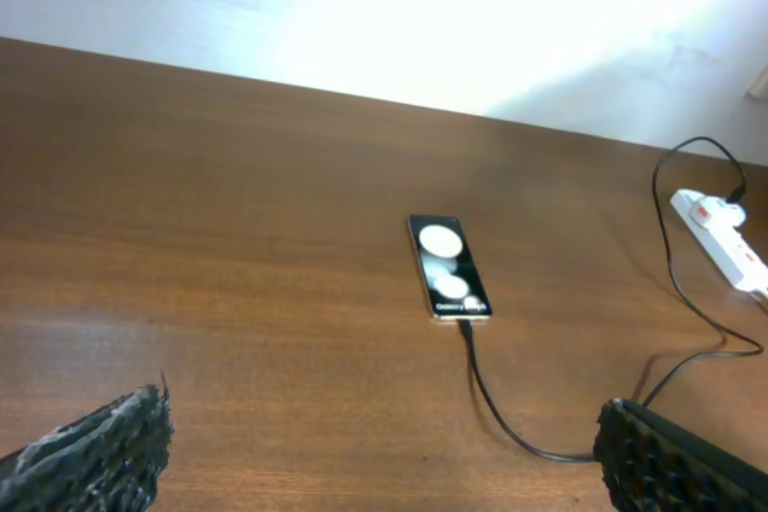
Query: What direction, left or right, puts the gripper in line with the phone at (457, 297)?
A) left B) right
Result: B
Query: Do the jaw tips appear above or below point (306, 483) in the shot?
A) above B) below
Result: A
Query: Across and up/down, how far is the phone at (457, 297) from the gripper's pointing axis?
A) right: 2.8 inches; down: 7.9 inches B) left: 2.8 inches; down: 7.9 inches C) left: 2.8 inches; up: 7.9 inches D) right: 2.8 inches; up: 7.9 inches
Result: A
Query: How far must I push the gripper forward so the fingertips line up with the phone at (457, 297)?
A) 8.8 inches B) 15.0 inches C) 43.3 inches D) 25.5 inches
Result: B
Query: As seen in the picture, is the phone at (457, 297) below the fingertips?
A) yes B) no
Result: B
